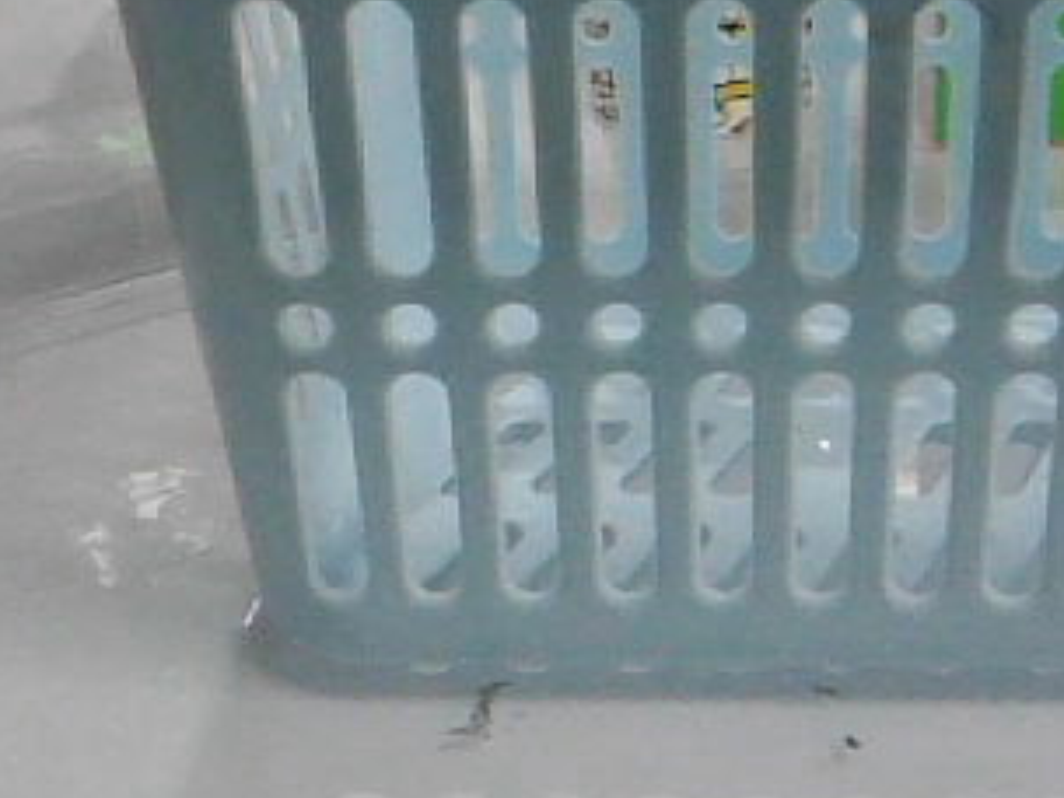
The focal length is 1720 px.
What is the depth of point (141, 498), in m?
0.429
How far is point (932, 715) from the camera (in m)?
0.355
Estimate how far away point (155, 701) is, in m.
0.358
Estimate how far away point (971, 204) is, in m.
0.301
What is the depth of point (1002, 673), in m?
0.364
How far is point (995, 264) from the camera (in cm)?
30.8
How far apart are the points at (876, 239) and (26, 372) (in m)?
0.295
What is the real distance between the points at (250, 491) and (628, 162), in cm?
10.7
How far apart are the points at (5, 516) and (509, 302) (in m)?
0.184
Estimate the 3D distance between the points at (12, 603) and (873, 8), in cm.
24.6
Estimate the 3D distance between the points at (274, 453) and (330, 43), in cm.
8.7
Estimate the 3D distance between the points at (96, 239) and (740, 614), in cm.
31.5
